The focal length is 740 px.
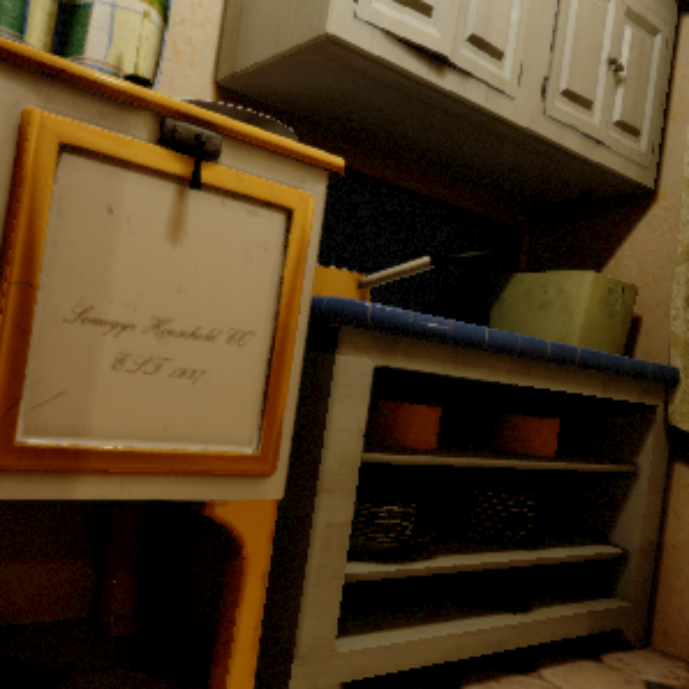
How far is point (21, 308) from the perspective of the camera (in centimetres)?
100

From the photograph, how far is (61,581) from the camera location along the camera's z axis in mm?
1714

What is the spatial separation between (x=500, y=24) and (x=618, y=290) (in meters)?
0.91

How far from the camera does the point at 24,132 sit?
997mm

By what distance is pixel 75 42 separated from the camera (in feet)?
5.14

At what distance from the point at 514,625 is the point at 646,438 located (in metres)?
0.70

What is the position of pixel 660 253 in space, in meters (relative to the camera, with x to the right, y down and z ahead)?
(0.97, -0.28, 2.33)

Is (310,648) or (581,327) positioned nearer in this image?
(310,648)

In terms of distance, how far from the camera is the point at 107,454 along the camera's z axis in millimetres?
1093

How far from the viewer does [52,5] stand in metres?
1.57

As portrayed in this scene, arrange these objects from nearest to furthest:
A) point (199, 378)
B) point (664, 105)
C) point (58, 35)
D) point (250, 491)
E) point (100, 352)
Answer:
point (100, 352) → point (199, 378) → point (250, 491) → point (58, 35) → point (664, 105)

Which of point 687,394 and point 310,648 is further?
point 687,394

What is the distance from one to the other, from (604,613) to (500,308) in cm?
91

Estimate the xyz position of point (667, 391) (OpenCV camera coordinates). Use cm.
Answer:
(91, 14, 215)

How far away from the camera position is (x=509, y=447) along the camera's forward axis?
2000mm

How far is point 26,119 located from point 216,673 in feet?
3.19

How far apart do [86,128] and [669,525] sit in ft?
6.37

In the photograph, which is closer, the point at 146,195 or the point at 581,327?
the point at 146,195

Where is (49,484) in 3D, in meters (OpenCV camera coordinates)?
(-0.43, 0.20, 1.06)

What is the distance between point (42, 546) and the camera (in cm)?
168

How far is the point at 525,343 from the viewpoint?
1.68 meters

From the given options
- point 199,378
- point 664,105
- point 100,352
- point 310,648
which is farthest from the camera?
point 664,105

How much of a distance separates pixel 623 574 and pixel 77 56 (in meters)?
1.95
